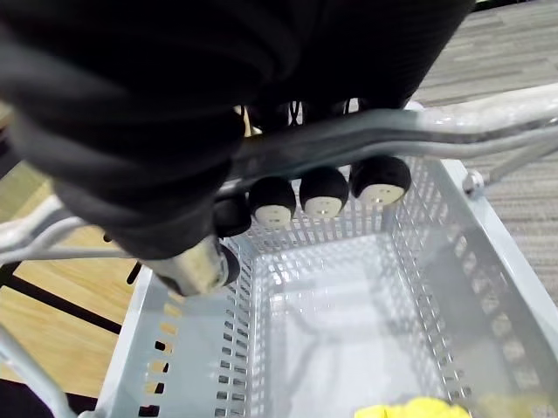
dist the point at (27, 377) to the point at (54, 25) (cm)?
about 16.5 cm
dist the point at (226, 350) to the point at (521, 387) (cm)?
about 25.8 cm
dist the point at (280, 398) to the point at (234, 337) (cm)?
about 9.2 cm
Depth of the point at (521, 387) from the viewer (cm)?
about 13.4 cm
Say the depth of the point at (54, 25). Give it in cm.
about 3.5 cm
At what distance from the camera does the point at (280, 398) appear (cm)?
about 31.2 cm
